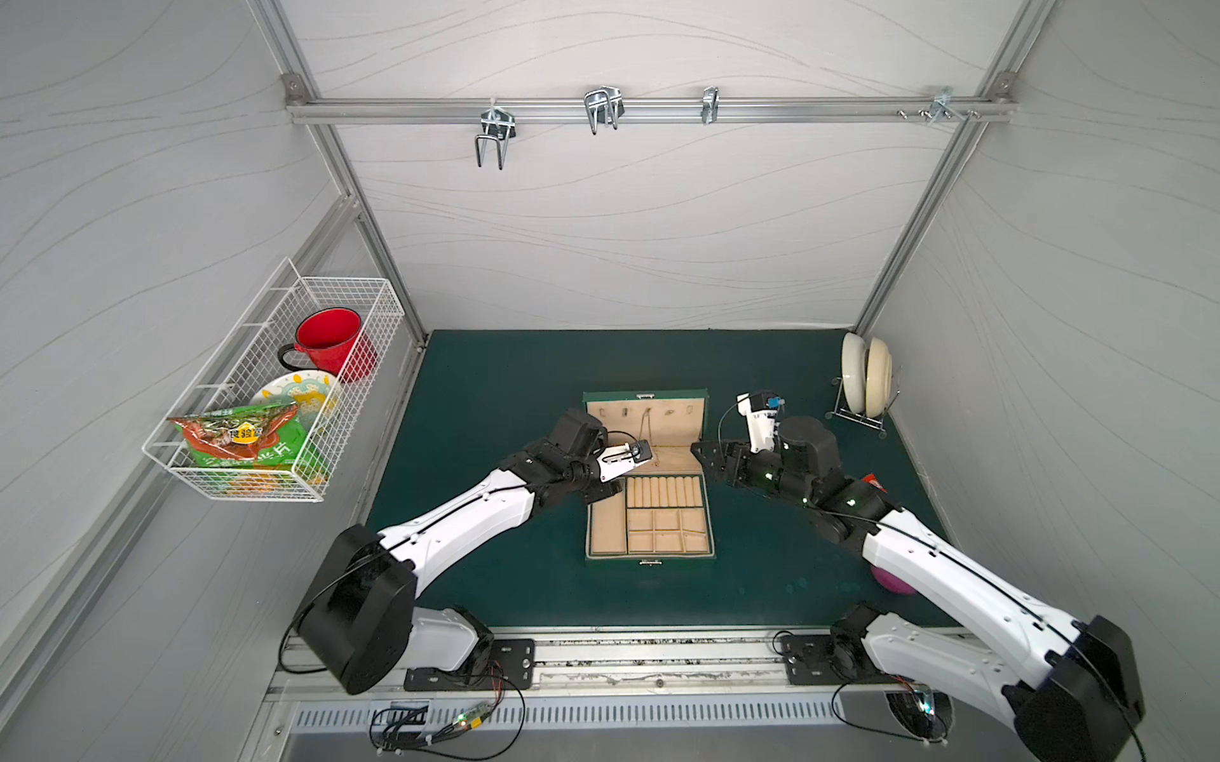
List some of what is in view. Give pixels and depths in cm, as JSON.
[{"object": "metal plate rack", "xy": [877, 423], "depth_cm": 101.6}, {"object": "aluminium base rail", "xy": [731, 661], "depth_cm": 76.8}, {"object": "white plate in rack", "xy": [854, 345], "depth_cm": 98.0}, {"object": "cream plate in rack", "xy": [879, 369], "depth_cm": 94.2}]
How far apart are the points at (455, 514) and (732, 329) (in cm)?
94.7
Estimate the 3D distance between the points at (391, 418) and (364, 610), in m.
0.79
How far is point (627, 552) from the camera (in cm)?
81.2
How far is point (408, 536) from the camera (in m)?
0.46
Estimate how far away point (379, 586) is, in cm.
41.7
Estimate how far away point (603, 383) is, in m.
1.14
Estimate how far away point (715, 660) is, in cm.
76.8
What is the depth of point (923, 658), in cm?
56.5
